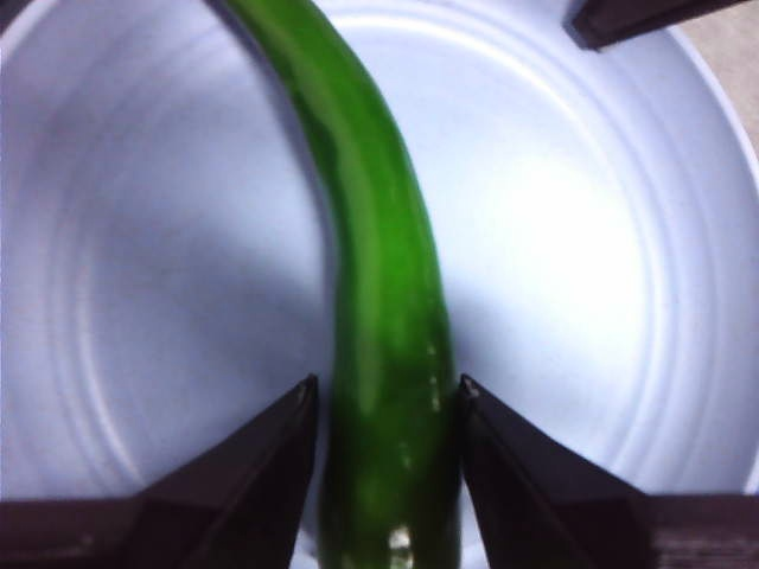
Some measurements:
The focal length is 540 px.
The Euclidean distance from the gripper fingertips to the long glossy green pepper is 2.9 centimetres.
